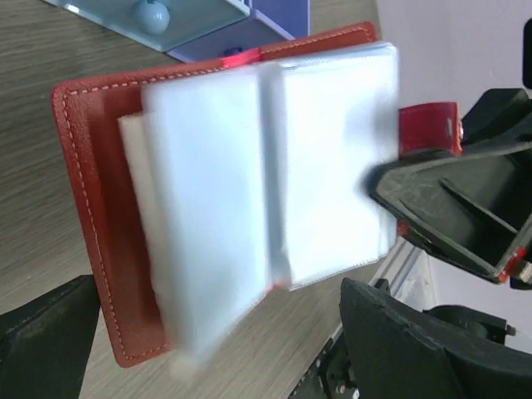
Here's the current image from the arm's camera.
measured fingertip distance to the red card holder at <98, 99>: 7.2cm
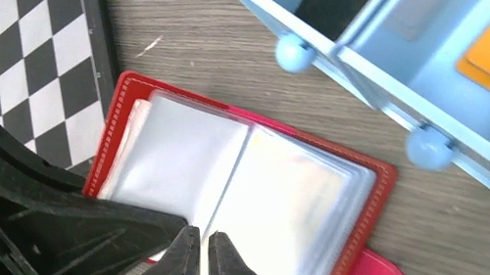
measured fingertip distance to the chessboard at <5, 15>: 31.7cm
